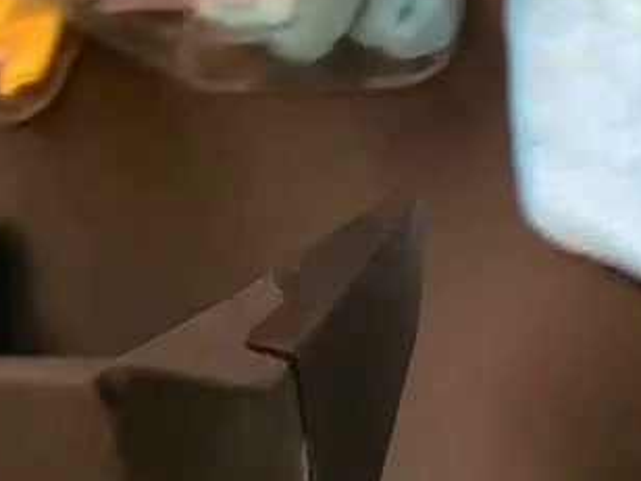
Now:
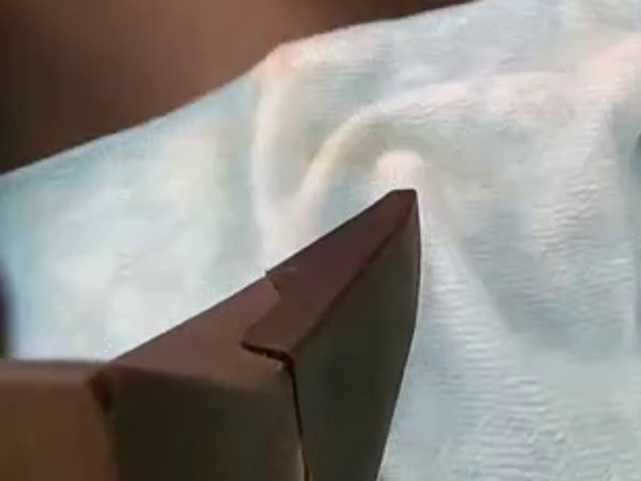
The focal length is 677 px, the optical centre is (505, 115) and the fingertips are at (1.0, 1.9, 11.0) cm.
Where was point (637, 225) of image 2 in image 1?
out of view
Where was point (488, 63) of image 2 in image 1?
out of view
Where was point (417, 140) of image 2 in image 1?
out of view
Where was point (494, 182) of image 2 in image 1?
out of view
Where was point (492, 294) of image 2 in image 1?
out of view
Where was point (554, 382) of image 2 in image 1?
out of view
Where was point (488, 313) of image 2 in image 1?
out of view
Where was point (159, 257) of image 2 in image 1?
[613, 53]
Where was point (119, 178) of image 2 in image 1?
out of view
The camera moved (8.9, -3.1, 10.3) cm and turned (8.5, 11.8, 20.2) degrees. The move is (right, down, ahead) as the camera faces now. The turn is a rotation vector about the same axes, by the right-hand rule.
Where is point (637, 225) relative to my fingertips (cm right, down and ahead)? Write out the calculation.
Match in image 1: out of view, so can't triangulate
Depth ≈ 18.1 cm
Right of the camera = (x - centre x) * depth / focal length = (637 - 505) * 18.1 / 677 = 3.5 cm
Down from the camera = (y - centre y) * depth / focal length = (225 - 115) * 18.1 / 677 = 2.9 cm
From the fingertips = (right, down, depth) - fingertips = (3.5, 2.9, 18.1) - (1.0, 1.9, 11.0) = (2.5, 1.0, 7.1) cm
Between the fingers? no
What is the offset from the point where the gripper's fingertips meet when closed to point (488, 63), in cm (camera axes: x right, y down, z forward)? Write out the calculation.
Match in image 1: out of view, so can't triangulate
Depth ≈ 21.4 cm
Right of the camera = (x - centre x) * depth / focal length = (488 - 505) * 21.4 / 677 = -0.5 cm
Down from the camera = (y - centre y) * depth / focal length = (63 - 115) * 21.4 / 677 = -1.6 cm
From the fingertips = (right, down, depth) - fingertips = (-0.5, -1.6, 21.4) - (1.0, 1.9, 11.0) = (-1.5, -3.5, 10.4) cm
Between the fingers? no
